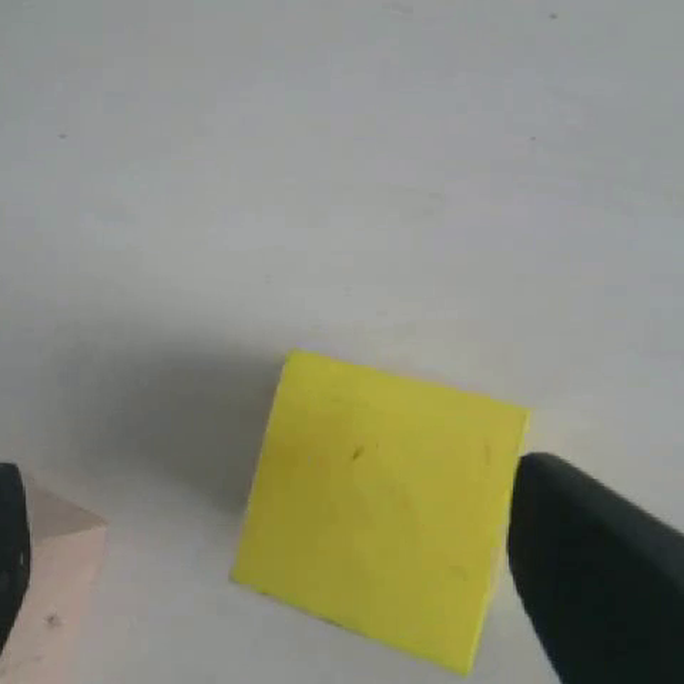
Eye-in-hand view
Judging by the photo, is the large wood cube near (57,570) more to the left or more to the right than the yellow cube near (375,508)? Left
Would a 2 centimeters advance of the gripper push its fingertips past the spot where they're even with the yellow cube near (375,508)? No
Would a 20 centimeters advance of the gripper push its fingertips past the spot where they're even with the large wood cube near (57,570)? Yes
